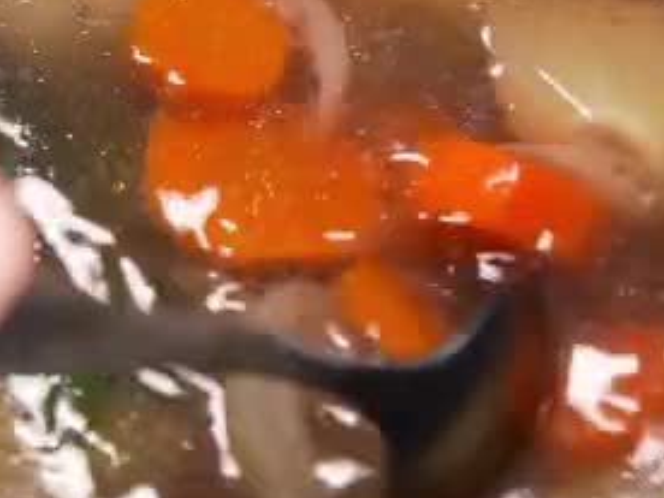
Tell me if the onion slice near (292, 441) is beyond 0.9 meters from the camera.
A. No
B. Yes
A.
